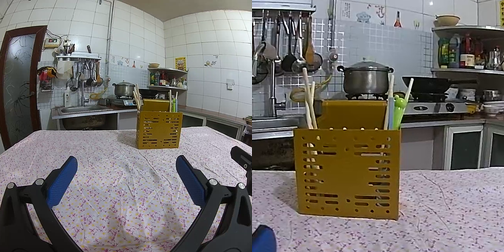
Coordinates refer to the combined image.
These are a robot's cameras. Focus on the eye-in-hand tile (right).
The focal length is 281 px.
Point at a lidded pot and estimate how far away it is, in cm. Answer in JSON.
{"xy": [367, 77], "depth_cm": 137.1}
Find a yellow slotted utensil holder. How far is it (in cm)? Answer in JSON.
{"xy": [348, 171], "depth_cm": 38.0}
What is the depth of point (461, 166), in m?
1.573
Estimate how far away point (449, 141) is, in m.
1.480
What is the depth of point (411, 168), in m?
1.468
